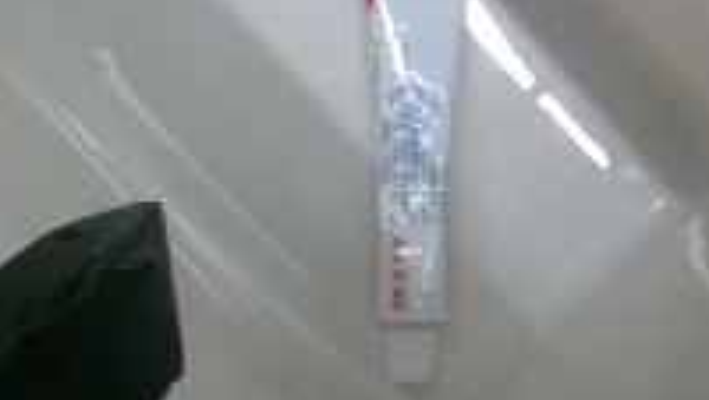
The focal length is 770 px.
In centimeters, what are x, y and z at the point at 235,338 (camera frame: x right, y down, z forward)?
(-3.6, 4.4, 25.6)

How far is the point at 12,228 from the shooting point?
21.5 centimetres

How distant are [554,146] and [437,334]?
7.1 cm

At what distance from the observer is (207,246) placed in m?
0.257

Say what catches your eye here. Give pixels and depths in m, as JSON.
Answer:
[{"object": "tube", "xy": [409, 150], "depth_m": 0.244}]

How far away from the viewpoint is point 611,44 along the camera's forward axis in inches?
9.40

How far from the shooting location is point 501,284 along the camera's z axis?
245 mm

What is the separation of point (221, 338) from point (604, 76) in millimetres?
148

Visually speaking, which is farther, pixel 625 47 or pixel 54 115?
pixel 54 115

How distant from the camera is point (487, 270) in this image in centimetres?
24.5

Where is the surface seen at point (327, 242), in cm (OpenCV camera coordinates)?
(-0.7, 1.4, 25.3)

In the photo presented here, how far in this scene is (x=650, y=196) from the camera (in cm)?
23.8

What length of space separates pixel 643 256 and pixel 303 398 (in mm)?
117

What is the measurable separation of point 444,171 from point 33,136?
12.6cm

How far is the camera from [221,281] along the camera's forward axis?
25.7cm

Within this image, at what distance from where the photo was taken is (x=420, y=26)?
0.802 feet
